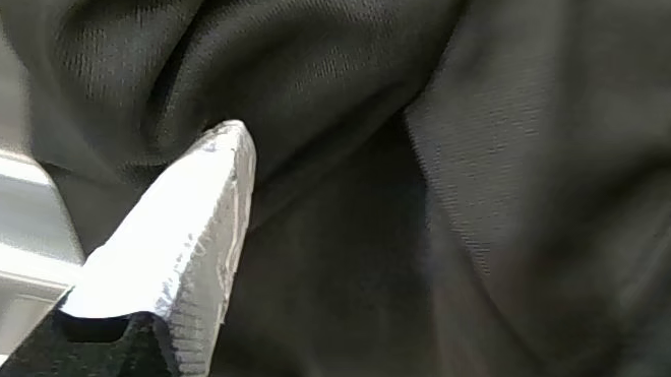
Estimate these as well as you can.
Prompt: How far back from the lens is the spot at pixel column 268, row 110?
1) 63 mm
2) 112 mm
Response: 2) 112 mm

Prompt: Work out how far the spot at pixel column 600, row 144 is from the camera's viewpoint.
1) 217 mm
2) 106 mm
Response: 2) 106 mm

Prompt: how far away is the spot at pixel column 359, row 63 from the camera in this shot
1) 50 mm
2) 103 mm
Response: 2) 103 mm

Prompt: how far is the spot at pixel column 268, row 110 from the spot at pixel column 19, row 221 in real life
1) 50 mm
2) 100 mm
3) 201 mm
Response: 2) 100 mm

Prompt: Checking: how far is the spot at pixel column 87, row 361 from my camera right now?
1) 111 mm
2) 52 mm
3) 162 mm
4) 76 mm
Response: 4) 76 mm

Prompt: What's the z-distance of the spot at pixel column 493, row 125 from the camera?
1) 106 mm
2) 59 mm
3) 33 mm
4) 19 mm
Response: 1) 106 mm

